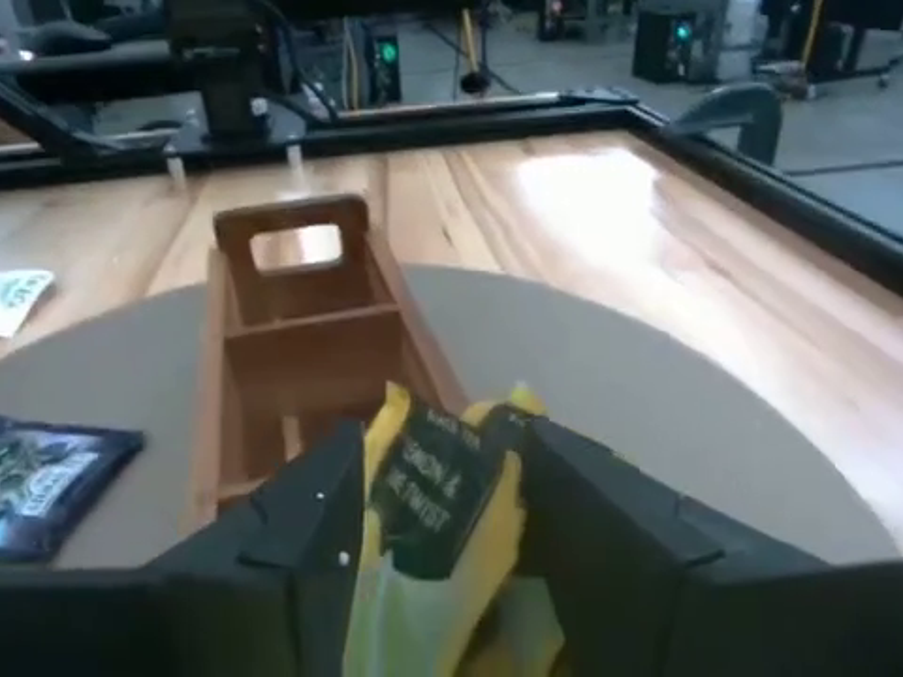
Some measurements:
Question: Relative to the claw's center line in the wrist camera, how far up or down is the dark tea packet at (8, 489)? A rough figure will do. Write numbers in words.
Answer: Seventy-one millimetres down

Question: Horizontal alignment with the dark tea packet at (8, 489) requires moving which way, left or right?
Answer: Left

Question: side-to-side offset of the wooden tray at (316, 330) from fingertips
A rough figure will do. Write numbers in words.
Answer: Thirty-eight millimetres left

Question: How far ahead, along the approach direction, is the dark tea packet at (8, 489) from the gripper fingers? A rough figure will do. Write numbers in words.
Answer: Eighty-nine millimetres

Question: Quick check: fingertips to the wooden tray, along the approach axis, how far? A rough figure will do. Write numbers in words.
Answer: One hundred four millimetres

